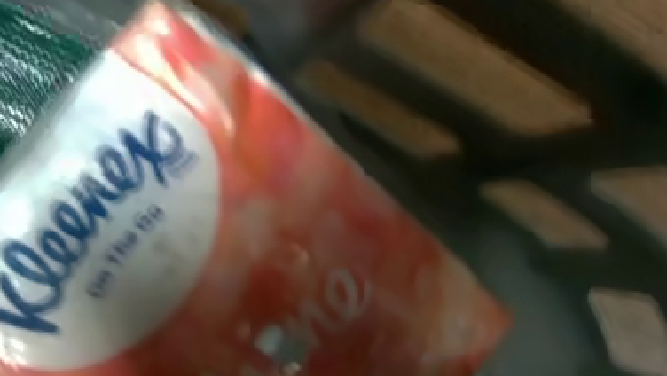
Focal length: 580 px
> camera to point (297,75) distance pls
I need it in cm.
approx. 8.5 centimetres
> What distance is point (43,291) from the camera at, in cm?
approx. 5.9 centimetres
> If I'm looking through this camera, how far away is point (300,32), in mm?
approx. 74 millimetres
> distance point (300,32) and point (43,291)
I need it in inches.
approx. 1.7 inches
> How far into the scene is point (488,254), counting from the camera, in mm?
approx. 108 millimetres
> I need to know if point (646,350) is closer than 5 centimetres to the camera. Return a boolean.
false
